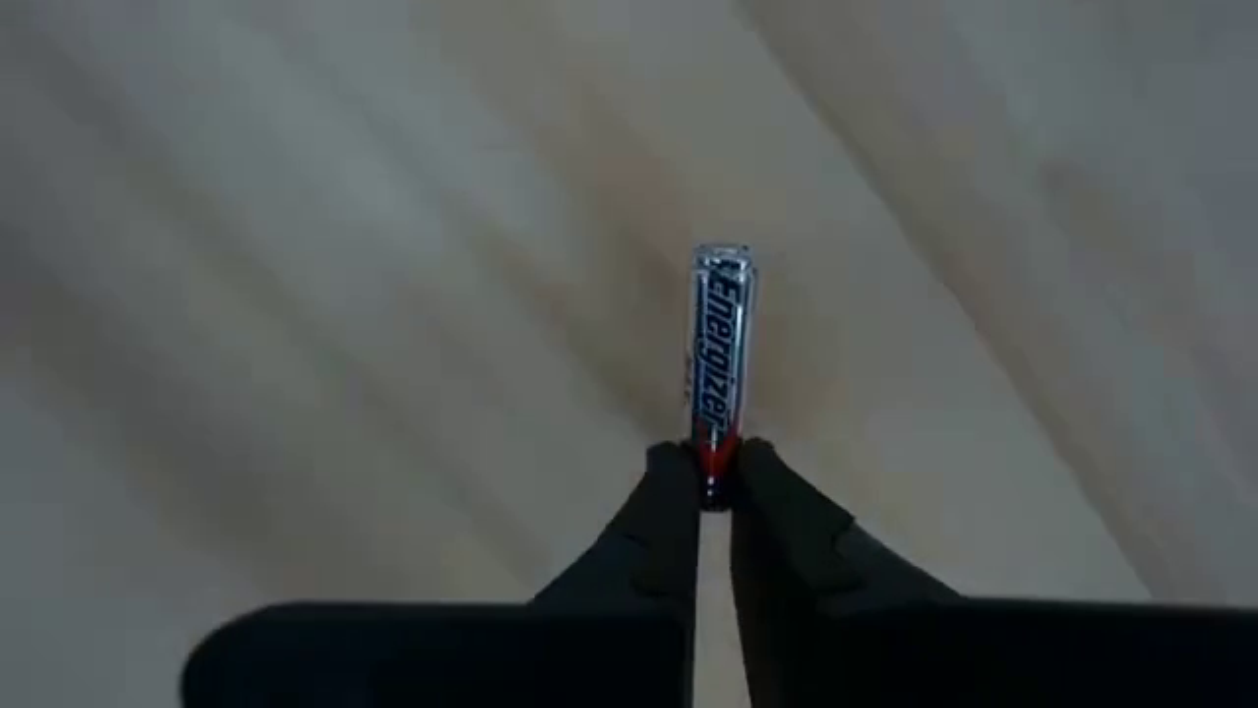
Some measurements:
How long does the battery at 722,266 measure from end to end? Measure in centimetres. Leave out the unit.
3.7

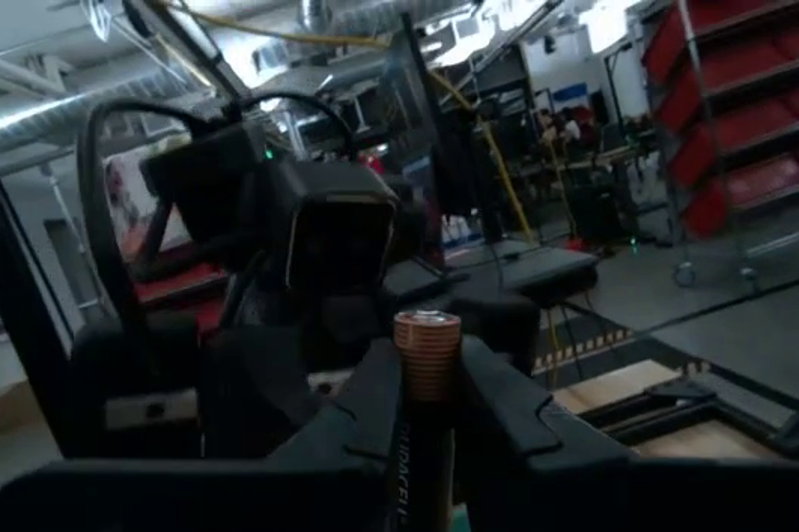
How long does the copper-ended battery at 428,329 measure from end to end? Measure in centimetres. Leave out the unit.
1.8

